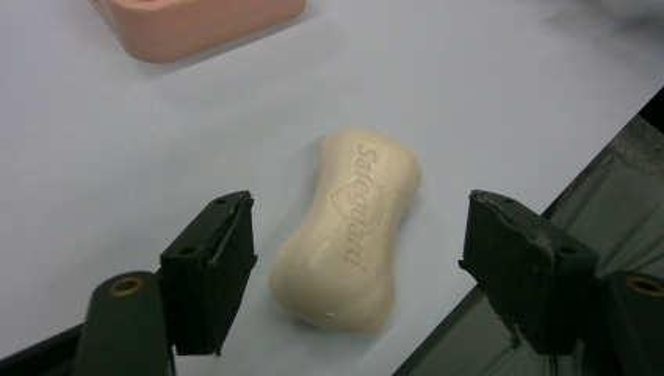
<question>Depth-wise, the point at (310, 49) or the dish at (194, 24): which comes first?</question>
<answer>The dish at (194, 24)</answer>
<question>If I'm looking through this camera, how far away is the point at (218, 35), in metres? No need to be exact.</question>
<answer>0.20 m</answer>
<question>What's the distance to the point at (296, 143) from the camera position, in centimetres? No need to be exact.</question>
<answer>19 cm</answer>
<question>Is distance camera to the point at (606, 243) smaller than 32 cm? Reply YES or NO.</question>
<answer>YES</answer>
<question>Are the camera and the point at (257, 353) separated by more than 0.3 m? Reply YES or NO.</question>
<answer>NO</answer>
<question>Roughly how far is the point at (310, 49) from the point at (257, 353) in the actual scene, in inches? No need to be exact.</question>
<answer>7 in</answer>
